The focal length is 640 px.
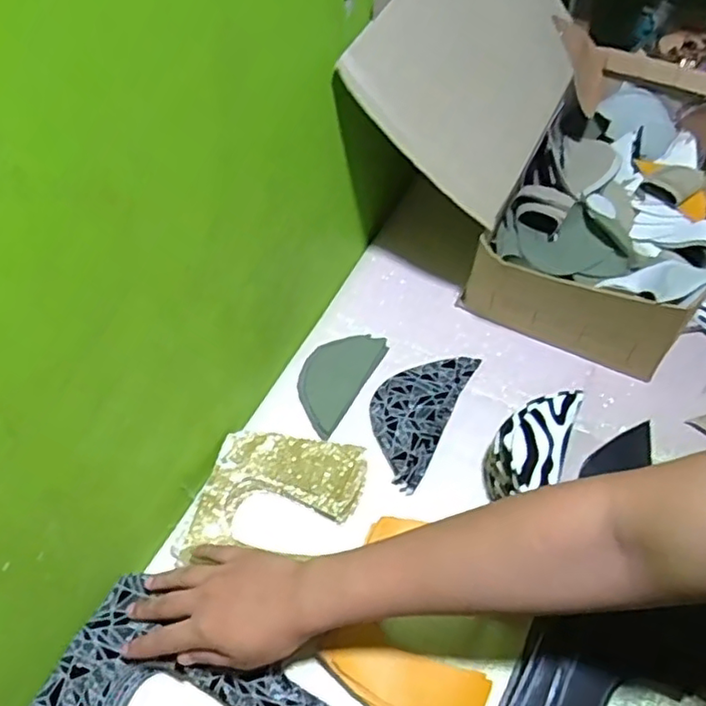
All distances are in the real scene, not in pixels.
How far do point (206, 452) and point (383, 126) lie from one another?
12.34 inches

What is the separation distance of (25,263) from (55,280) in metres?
0.02

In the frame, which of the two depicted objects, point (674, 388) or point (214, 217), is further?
point (674, 388)

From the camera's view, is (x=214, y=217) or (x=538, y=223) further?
(x=538, y=223)

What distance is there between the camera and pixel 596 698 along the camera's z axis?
42.5cm

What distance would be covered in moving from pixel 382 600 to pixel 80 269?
10.22 inches

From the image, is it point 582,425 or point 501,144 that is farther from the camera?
point 501,144

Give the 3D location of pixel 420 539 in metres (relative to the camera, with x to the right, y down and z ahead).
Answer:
(0.043, 0.117, 0.391)

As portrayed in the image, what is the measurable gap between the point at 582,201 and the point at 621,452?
0.908 ft

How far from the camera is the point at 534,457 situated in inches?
19.23

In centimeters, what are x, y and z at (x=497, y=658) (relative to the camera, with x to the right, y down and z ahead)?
(11.1, 23.4, 47.2)

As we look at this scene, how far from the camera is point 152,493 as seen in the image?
0.51m

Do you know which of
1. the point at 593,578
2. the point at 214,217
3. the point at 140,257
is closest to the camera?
the point at 593,578

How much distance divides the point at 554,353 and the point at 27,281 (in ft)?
1.53

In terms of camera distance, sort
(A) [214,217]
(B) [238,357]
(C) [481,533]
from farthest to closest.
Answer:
(B) [238,357], (A) [214,217], (C) [481,533]

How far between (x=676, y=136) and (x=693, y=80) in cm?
5.7

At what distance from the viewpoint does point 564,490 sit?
0.34 meters

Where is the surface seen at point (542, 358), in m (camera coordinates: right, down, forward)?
(0.188, 0.007, 0.623)

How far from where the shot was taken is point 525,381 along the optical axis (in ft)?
2.00

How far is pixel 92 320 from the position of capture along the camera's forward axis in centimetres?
38.1

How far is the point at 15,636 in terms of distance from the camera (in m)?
0.43

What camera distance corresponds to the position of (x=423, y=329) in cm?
65.2

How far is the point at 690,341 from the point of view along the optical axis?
0.61m
